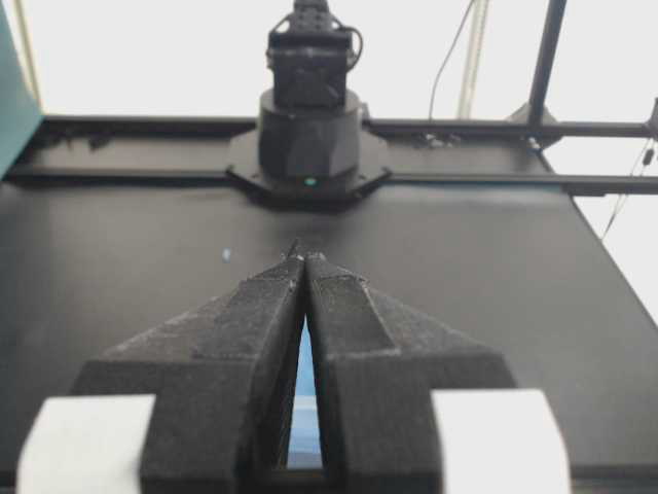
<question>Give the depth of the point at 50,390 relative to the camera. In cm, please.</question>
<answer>Looks like 46.2 cm.</answer>
